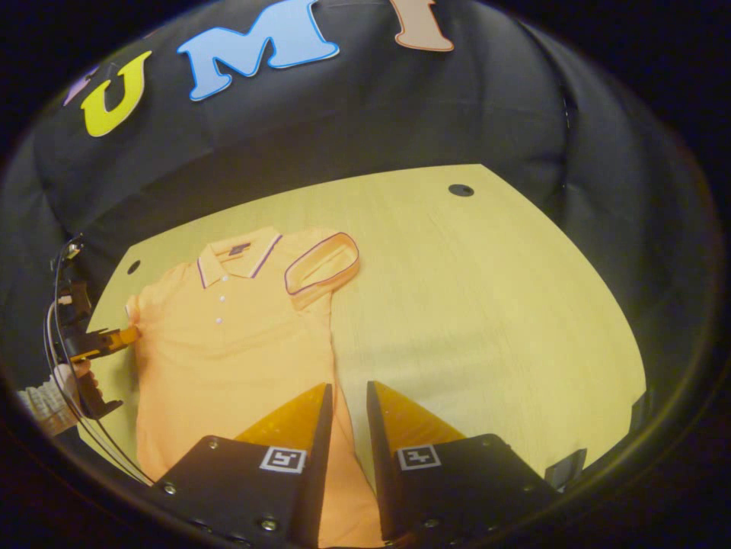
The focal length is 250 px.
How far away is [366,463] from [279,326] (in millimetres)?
196

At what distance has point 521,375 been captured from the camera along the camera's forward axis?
185 millimetres

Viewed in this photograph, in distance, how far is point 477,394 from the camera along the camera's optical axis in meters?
0.183

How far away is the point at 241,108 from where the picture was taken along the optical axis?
35.4cm

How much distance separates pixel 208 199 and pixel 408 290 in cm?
57.3

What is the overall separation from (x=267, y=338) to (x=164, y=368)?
0.178 metres

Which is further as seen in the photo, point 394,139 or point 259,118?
point 394,139

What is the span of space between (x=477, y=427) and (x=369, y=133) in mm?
611

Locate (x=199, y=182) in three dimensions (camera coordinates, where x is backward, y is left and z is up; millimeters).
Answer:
(-471, 415, 270)

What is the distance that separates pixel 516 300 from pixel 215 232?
0.592 m

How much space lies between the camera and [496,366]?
200 mm

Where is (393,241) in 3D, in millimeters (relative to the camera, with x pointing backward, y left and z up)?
(-365, -43, 57)

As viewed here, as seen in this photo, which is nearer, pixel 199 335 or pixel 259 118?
pixel 199 335

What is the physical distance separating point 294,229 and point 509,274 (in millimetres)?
363

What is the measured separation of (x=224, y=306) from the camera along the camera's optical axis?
30.6 cm

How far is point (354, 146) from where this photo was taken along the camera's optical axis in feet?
1.615

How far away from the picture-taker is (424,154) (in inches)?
20.95

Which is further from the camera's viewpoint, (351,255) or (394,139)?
(394,139)

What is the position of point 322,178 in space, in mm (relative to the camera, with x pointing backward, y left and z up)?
(-549, 102, 269)

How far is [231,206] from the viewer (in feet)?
1.826

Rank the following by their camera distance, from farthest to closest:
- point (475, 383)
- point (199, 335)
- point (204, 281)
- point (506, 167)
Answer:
point (506, 167), point (204, 281), point (199, 335), point (475, 383)

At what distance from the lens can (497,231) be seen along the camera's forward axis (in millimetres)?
351

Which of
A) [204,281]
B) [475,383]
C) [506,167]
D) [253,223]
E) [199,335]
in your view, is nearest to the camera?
[475,383]
